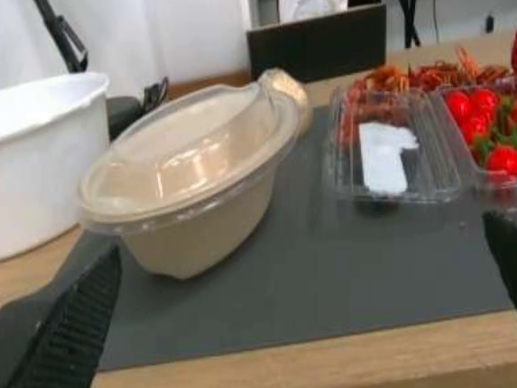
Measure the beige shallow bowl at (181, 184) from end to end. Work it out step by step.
Real size: about 17.8 cm
Opposite edges: (133, 255), (251, 84)
Size in the image = sqrt((251 - 133)^2 + (255 - 84)^2) = 208 px
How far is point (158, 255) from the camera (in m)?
0.301
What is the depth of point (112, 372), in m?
0.264
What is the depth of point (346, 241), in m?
0.327
